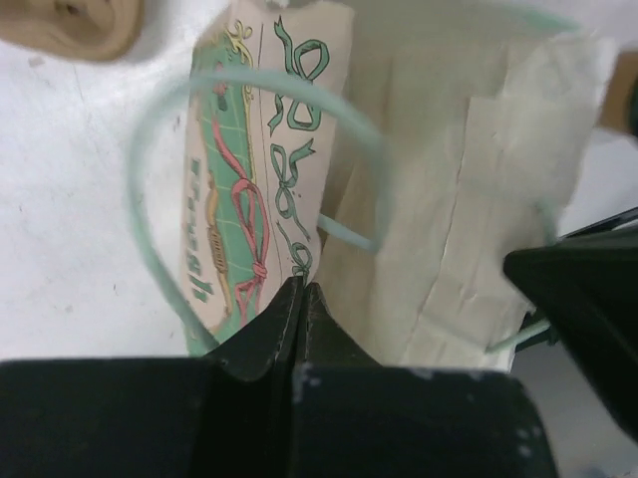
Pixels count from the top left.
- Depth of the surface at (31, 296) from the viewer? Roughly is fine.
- 0.39 metres
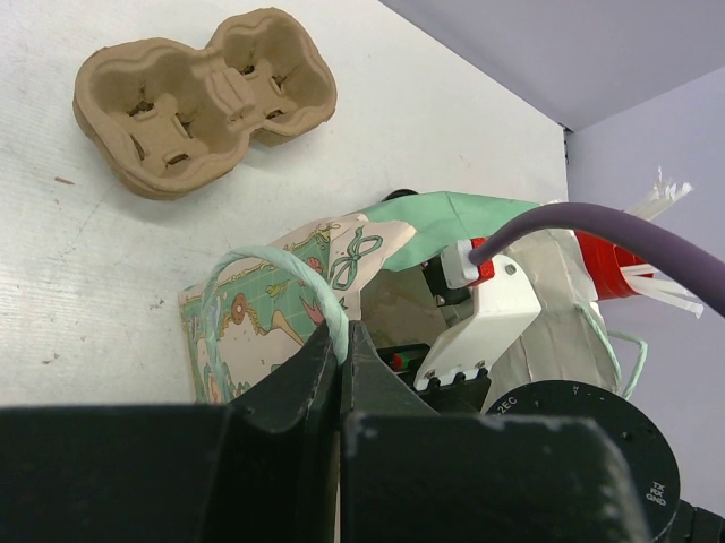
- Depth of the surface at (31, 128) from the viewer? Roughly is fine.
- 0.32 metres
